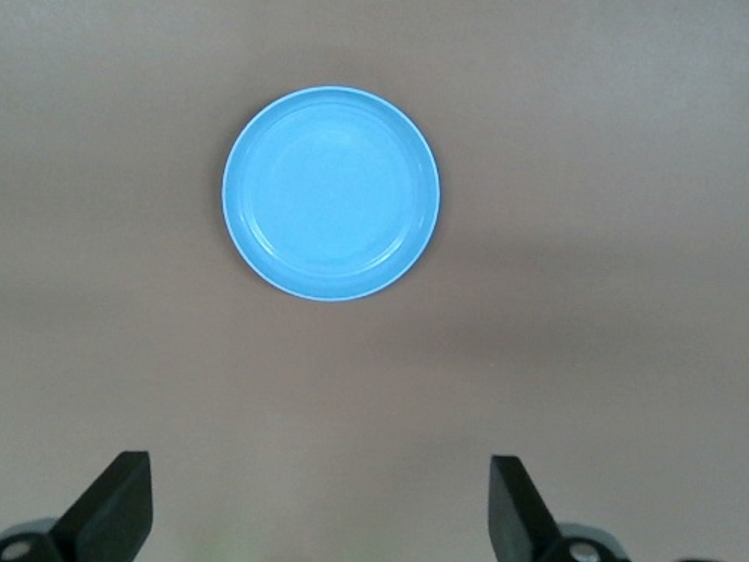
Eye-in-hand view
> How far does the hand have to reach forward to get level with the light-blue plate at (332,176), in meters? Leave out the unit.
0.387
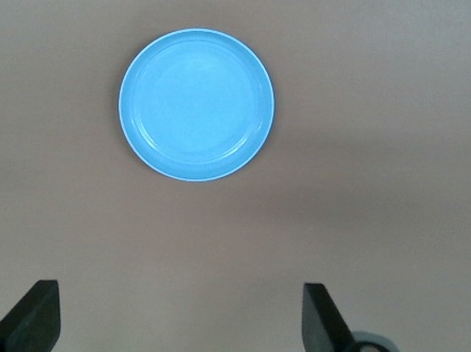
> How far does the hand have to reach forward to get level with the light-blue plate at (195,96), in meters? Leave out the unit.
0.389
